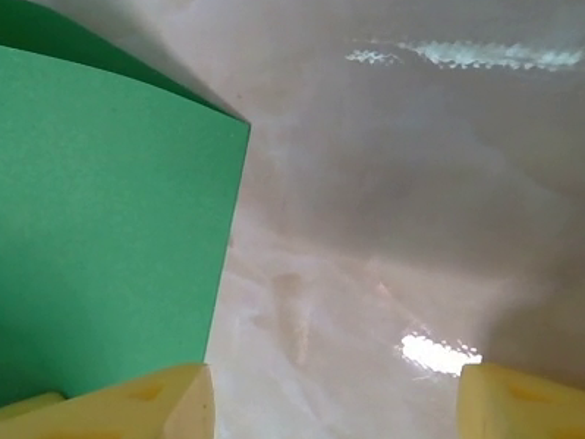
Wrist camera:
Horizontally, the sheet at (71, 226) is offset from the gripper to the left.
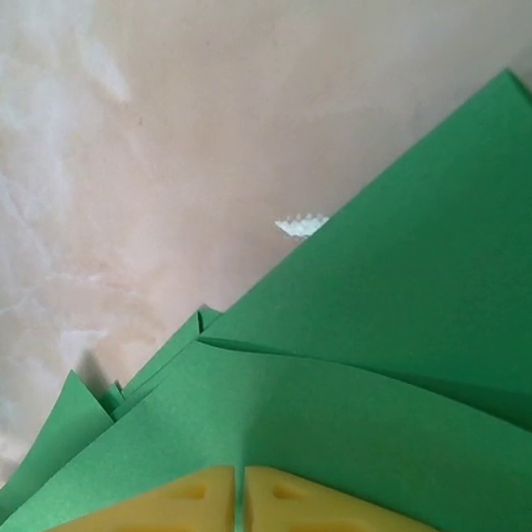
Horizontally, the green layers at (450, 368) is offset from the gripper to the right.
